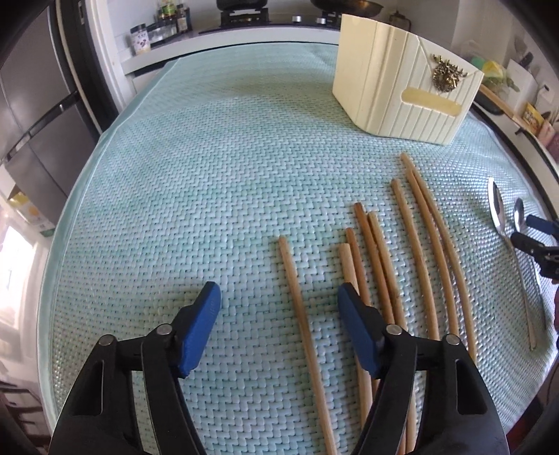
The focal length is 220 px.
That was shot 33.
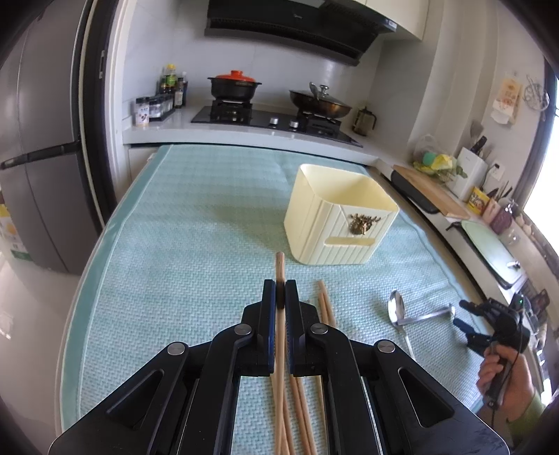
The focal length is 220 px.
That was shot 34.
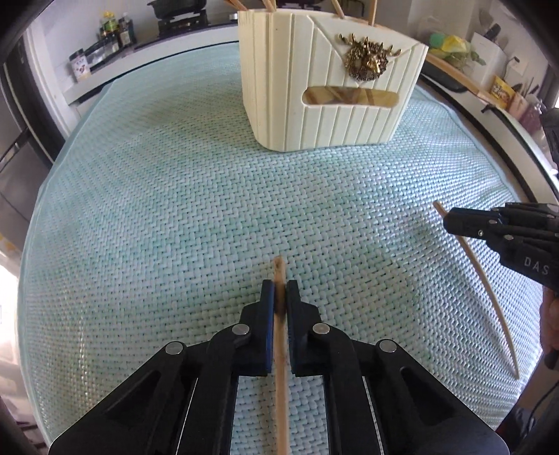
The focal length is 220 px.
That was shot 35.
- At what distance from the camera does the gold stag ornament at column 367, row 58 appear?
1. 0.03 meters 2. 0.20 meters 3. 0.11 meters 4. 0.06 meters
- 3
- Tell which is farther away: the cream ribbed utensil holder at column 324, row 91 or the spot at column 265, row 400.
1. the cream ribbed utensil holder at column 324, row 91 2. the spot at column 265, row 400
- 1
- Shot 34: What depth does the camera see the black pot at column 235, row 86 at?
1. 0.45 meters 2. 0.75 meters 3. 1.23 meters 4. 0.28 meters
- 2
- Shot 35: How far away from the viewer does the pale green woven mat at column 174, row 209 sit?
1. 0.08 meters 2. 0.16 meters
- 2
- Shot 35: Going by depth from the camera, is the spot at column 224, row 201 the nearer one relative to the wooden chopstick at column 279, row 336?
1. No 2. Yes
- 1
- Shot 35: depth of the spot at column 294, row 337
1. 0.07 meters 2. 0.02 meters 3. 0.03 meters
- 1
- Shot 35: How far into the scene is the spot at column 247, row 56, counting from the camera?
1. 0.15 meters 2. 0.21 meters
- 1
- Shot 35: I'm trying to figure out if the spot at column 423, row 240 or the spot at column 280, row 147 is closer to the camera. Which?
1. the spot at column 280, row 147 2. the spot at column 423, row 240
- 2
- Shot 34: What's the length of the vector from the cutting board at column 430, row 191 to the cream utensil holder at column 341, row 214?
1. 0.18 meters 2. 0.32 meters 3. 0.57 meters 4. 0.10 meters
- 3
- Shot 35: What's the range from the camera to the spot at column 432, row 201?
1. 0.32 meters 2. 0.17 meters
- 2
